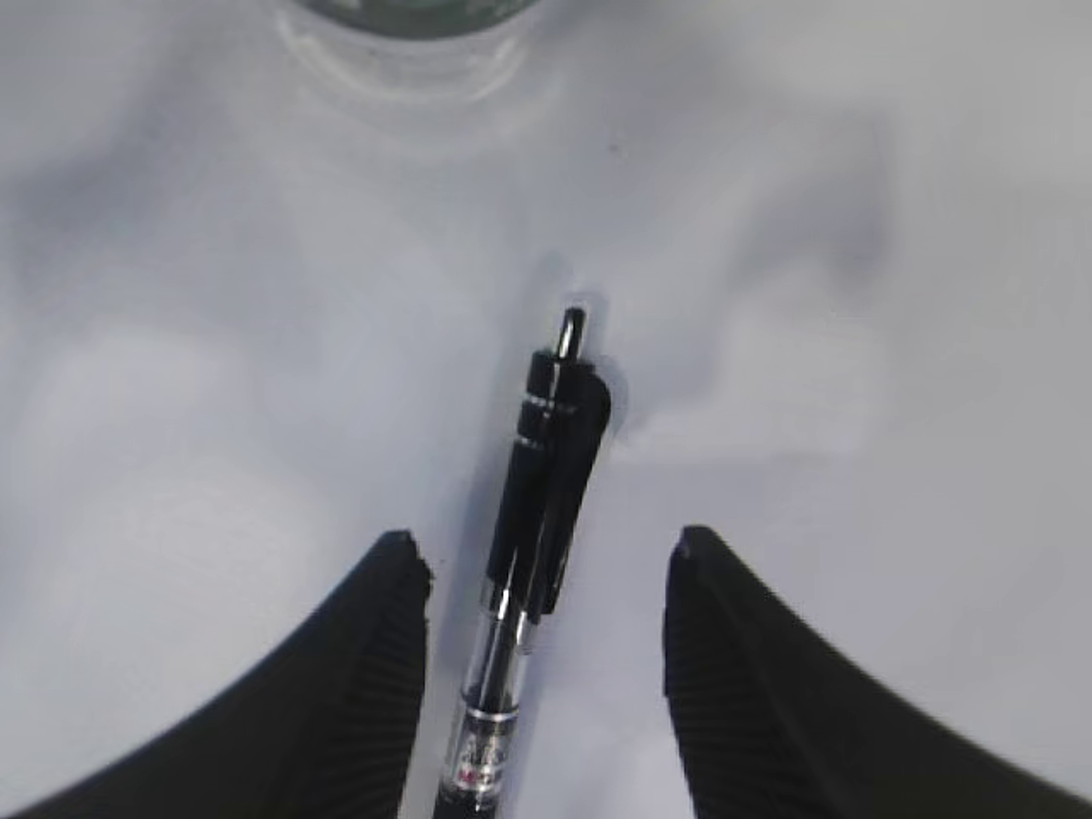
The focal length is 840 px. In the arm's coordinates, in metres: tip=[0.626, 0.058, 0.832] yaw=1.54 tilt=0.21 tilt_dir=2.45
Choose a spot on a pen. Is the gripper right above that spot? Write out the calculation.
Pen: pixel (533, 565)
Spot straight below the gripper: (515, 470)
Offset right in the picture ≈ 0.003 m
Offset up in the picture ≈ -0.018 m
Picture right, in the arm's axes = (cos(yaw), sin(yaw)) = (cos(1.54), sin(1.54)) = (0.031, 1.000)
Picture up, in the arm's axes = (-sin(yaw), cos(yaw)) = (-1.000, 0.031)
Move = offset right · picture right + offset up · picture up = 0.003 · (0.031, 1.000) + (-0.018) · (-1.000, 0.031) = (0.018, 0.002) m
New position = tip + move = (0.626, 0.058) + (0.018, 0.002) = (0.644, 0.060) m
Length of the move = √(0.018² + 0.002²) = 0.018 m
Lined up (within 0.02 m)? 0.018 < 0.02, so yes
